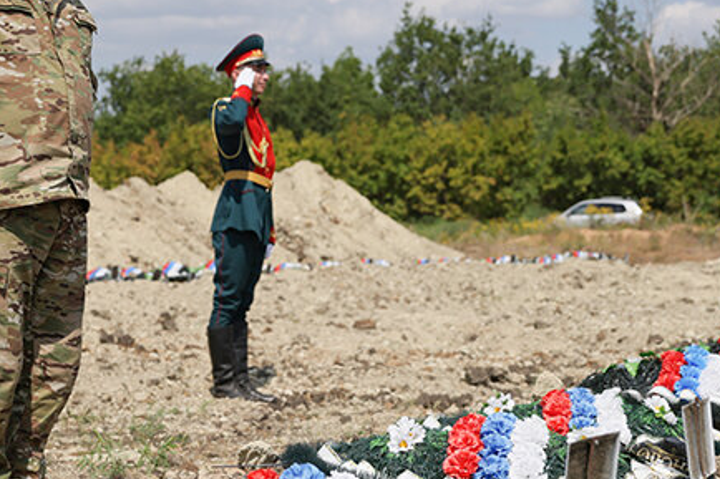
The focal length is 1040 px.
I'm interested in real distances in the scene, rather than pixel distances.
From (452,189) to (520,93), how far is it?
73.0 ft

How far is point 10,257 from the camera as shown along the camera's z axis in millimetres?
3032

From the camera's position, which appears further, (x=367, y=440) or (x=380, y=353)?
(x=380, y=353)

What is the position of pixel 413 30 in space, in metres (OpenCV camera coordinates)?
(2.75, -10.85, 53.88)

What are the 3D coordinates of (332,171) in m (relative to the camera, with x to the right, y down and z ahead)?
(-0.84, -2.03, 30.85)

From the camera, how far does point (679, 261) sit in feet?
66.7

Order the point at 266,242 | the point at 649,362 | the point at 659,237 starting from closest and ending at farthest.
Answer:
the point at 649,362 → the point at 266,242 → the point at 659,237

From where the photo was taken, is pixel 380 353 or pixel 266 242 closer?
pixel 266 242

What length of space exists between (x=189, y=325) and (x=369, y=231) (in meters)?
12.5

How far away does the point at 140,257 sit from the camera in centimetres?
1611

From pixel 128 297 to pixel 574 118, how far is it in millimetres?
37718

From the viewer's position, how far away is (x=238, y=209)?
6105 mm

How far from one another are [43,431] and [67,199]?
766 mm

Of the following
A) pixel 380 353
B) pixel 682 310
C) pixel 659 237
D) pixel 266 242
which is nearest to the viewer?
pixel 266 242

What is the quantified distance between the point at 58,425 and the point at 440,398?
2099 mm

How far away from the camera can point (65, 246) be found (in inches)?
127

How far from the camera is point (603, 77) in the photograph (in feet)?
165

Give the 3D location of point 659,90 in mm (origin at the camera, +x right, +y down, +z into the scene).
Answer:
(12097, -6133, 43610)

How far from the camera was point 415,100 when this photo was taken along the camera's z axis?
53.3 m

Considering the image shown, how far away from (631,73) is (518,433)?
4594cm

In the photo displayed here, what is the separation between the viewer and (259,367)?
24.9 ft

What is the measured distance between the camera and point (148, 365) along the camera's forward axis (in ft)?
24.3
